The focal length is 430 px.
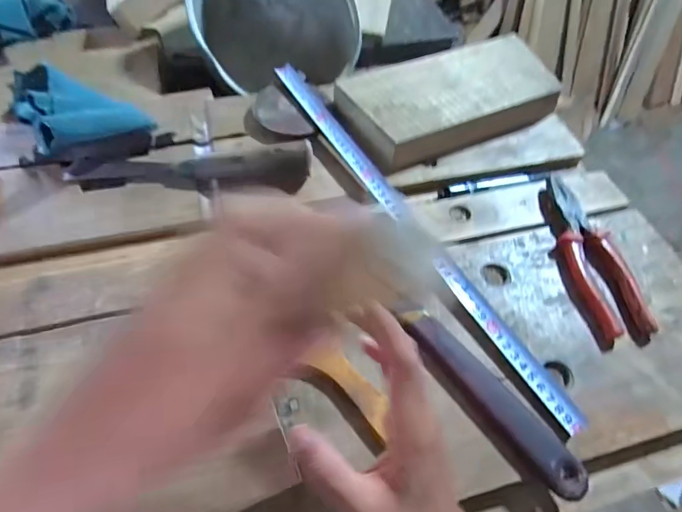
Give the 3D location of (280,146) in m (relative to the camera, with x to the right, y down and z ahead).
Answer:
(-0.061, -0.111, 0.440)

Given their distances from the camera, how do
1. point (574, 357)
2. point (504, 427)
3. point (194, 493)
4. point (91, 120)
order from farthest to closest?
point (91, 120), point (574, 357), point (504, 427), point (194, 493)

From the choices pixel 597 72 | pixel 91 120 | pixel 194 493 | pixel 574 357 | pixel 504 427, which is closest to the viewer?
pixel 194 493

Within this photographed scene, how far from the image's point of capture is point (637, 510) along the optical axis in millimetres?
1067

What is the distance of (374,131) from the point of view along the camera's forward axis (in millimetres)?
471

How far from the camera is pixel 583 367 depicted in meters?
0.36

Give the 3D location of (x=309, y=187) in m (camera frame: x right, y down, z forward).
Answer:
(-0.034, -0.073, 0.463)

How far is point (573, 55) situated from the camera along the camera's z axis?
178.5cm

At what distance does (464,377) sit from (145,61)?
0.58m

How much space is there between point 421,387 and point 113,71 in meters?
0.61

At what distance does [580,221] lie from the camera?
429 millimetres

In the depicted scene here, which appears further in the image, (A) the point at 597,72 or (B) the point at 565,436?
(A) the point at 597,72

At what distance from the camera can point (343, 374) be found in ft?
1.11

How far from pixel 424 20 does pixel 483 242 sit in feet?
1.81

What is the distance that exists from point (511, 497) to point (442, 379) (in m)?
0.09

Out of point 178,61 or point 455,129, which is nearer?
point 455,129

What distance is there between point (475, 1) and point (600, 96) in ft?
2.40

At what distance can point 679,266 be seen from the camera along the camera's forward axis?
0.42m

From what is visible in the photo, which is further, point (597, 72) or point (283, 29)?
point (597, 72)

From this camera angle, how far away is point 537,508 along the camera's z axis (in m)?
0.32

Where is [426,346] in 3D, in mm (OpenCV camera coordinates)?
(71, 74, 358)

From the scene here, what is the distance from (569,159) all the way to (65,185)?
564mm

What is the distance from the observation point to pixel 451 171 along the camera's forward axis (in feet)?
1.61
